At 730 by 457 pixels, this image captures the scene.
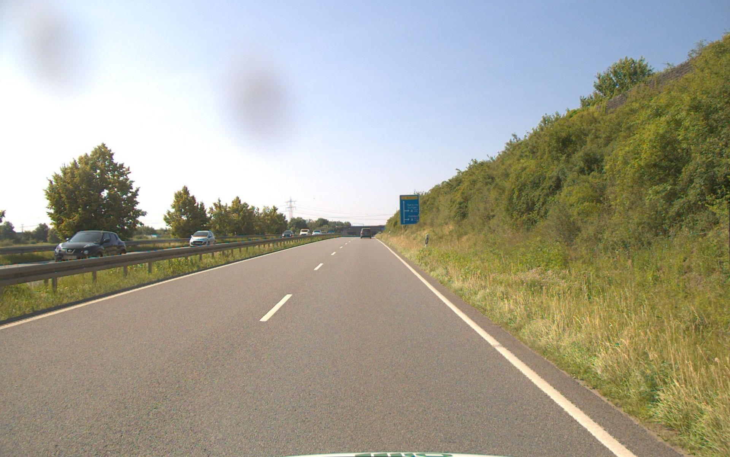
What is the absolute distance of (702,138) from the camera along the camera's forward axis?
41.9 ft

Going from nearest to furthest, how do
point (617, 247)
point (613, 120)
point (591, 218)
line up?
1. point (617, 247)
2. point (591, 218)
3. point (613, 120)

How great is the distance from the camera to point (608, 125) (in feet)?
75.5

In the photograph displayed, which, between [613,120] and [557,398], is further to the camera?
[613,120]

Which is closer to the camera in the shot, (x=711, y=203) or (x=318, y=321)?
(x=318, y=321)

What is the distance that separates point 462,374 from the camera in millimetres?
6497

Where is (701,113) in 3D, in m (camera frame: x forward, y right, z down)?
(12.96, 6.98, -2.24)

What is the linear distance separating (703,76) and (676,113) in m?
2.90

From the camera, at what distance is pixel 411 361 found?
723 centimetres

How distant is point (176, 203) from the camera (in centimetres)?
7693

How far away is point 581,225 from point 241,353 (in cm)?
1349

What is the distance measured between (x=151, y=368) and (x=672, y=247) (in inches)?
450

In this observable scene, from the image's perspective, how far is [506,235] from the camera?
28185mm

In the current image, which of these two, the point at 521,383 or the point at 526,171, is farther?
the point at 526,171

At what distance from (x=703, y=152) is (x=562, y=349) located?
7369mm

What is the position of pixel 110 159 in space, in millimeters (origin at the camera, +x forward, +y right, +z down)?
(49894, -21209, -5016)

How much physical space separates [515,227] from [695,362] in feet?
67.2

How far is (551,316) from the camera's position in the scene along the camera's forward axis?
906 centimetres

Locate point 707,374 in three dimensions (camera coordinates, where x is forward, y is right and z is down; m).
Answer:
(5.12, 2.81, 1.19)

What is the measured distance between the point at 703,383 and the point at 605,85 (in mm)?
41087

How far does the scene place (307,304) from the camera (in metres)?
12.2

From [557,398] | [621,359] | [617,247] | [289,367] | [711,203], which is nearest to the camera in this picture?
[557,398]

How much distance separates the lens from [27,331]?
8984mm
